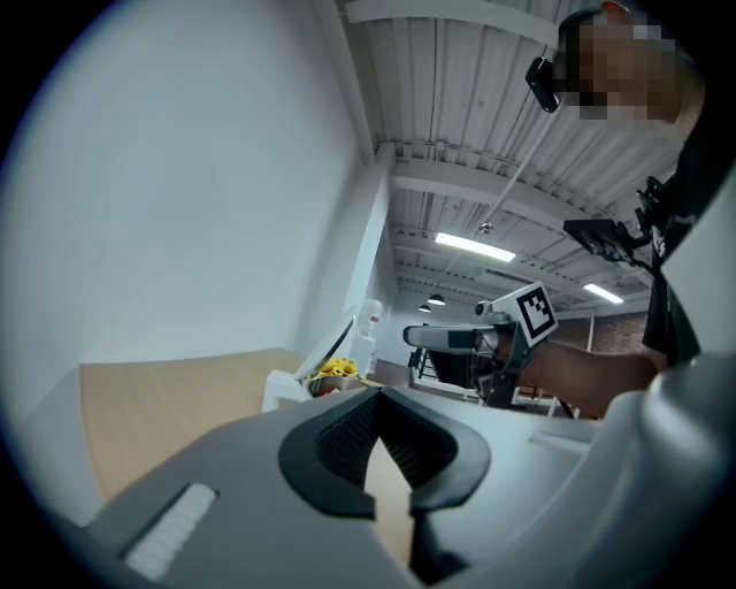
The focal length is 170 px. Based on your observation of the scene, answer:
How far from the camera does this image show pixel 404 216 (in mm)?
2996

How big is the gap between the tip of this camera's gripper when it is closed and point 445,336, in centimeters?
10.6

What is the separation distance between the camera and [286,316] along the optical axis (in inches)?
42.28

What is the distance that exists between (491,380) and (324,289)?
4.296 feet

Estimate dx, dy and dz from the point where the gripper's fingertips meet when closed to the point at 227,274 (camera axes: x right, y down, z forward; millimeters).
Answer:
(-642, -150, 530)

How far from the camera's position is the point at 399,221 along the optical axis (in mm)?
3183

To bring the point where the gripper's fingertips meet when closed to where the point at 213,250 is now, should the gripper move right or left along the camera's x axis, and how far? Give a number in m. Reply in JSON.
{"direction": "left", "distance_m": 0.648}

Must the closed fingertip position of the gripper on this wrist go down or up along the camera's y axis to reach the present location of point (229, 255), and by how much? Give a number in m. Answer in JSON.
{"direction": "up", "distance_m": 0.230}

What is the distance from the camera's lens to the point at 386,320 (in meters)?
4.454

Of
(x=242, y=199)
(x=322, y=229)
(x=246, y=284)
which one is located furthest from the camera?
(x=322, y=229)

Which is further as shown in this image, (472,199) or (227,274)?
(472,199)

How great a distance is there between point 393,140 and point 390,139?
4.2cm

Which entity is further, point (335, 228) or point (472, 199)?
point (472, 199)

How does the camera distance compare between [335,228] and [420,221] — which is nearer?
[335,228]

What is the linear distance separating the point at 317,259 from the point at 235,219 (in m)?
0.700

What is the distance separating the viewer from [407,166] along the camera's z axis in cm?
175.8

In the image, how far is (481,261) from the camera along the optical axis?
319.2 centimetres

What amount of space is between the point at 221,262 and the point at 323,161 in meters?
0.960

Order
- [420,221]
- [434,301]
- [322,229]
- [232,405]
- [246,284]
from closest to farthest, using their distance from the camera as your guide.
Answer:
[232,405] → [246,284] → [322,229] → [420,221] → [434,301]

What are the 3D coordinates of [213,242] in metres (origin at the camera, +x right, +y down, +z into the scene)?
(-0.636, -0.219, 0.546)

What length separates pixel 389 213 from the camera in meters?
2.886

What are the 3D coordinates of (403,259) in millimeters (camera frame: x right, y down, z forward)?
(830, -935, 4313)

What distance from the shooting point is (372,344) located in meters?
1.955

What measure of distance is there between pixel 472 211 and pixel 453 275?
202.0cm

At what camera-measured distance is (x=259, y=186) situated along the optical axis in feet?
2.180

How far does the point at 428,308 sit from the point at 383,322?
1.184 m

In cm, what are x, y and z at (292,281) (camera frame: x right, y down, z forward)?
(-50.1, -9.6, 106.4)
